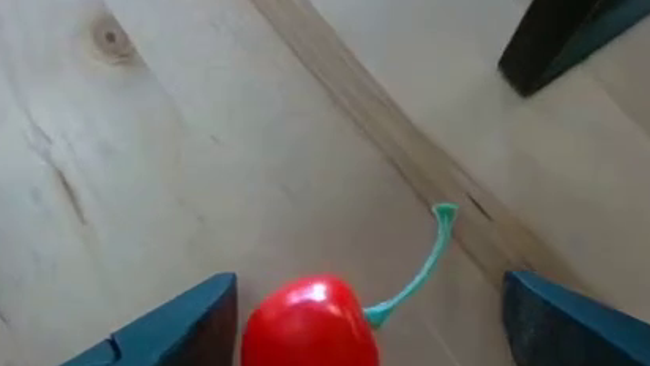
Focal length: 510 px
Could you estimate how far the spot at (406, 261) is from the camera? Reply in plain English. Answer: The spot at (406, 261) is at a depth of 11.2 cm.
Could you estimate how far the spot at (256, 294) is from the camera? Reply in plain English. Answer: The spot at (256, 294) is at a depth of 11.1 cm.
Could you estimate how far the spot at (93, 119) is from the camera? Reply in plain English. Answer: The spot at (93, 119) is at a depth of 12.6 cm.
